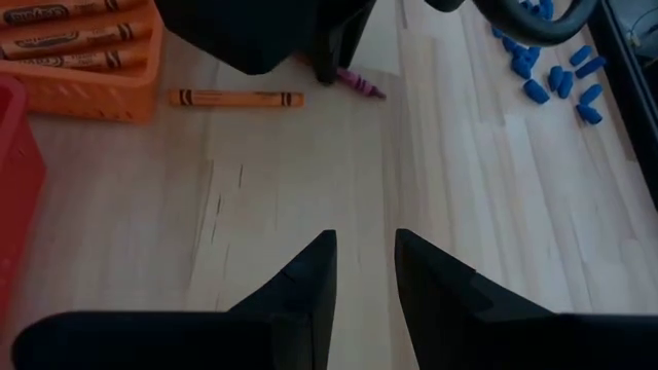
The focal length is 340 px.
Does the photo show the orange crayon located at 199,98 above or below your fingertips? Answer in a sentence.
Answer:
In the photo, the orange crayon located at 199,98 is above the fingertips.
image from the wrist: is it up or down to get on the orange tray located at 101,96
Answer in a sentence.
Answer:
Going by the hand-eye camera, the hand must shift toward the orange tray located at 101,96 up.
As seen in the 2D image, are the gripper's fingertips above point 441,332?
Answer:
Yes.
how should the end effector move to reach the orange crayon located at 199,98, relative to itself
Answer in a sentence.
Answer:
I can touch the orange crayon located at 199,98 with my fingertips by moving 91 millimetres to the left, 35 millimetres up and 111 millimetres forward.
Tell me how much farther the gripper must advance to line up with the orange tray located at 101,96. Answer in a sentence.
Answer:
To be level with the orange tray located at 101,96, the gripper must still advance 67 millimetres.
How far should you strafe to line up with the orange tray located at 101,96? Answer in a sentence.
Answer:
The lateral shift required before the jaws line up with the orange tray located at 101,96 is 122 millimetres to the left.
